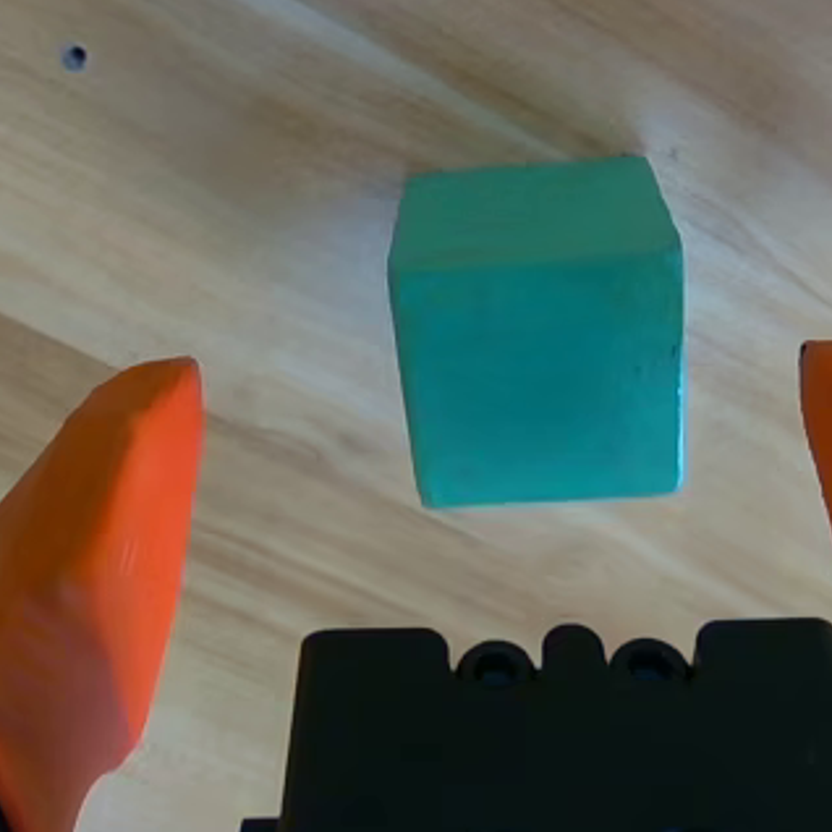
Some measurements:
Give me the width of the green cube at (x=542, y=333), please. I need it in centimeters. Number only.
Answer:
4.0
